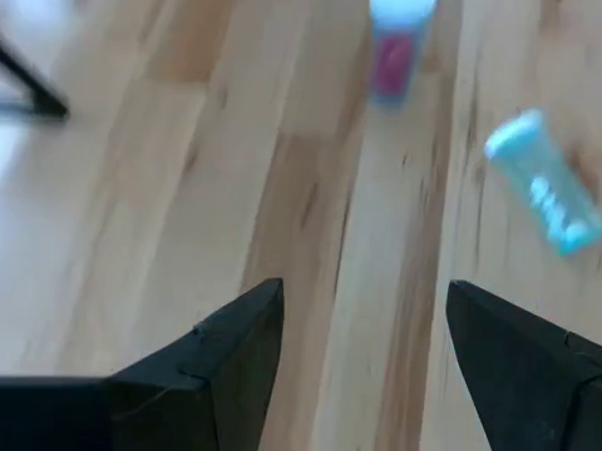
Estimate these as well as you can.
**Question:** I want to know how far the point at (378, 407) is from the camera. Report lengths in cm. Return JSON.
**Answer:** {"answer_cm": 16.5}

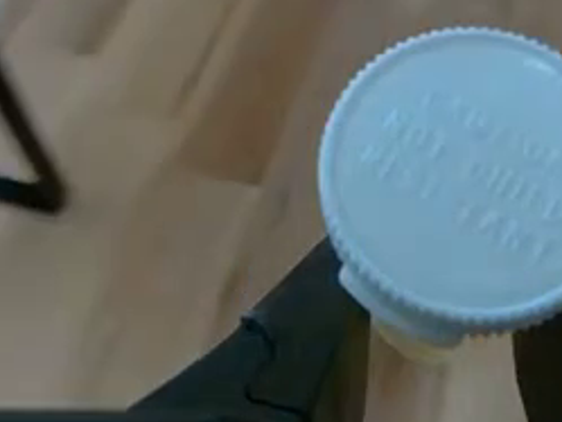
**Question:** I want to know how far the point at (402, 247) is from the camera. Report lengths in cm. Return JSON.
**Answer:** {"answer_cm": 6.4}

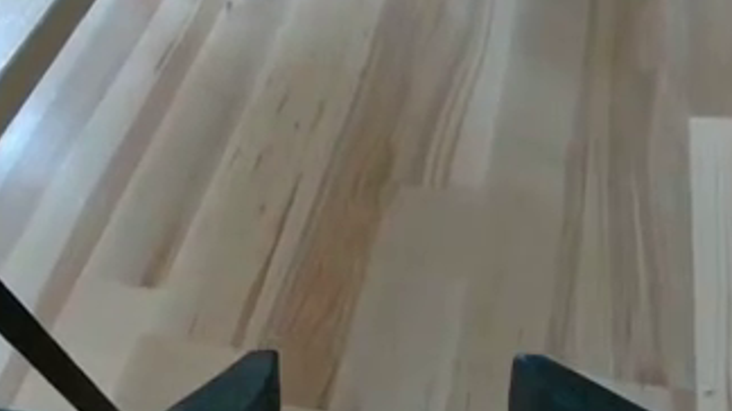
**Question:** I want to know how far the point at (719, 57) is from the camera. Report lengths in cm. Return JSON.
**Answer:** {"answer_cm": 37.2}

